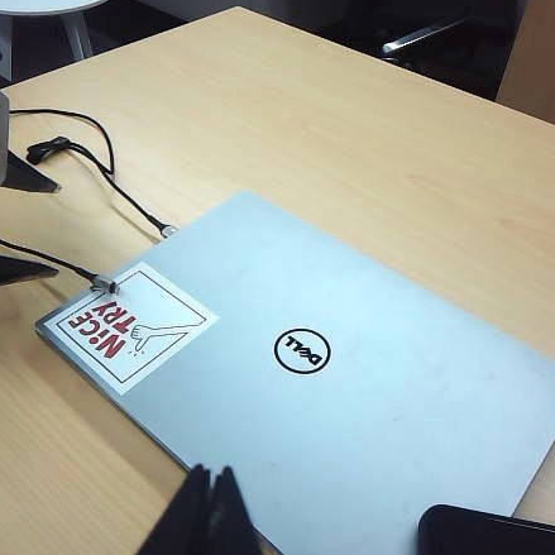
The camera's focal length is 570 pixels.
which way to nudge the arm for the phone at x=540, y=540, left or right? Aligning the TCP with the phone at x=540, y=540 requires a shift to the right.
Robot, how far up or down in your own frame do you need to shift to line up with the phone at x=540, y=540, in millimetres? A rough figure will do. In the gripper's own frame, the phone at x=540, y=540's up/down displacement from the approach line is 207 mm down.
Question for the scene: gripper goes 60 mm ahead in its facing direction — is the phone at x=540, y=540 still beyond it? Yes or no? yes
